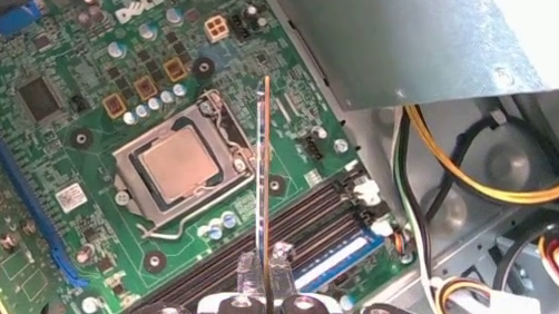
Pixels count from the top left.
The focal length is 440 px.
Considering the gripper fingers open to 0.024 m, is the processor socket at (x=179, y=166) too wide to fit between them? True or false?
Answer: True.
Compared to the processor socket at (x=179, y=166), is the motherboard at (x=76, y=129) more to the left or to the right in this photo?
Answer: Left.
